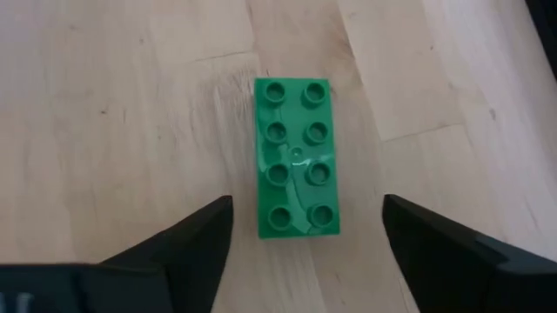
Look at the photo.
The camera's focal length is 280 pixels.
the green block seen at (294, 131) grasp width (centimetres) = 2.8
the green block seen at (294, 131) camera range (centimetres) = 10.0
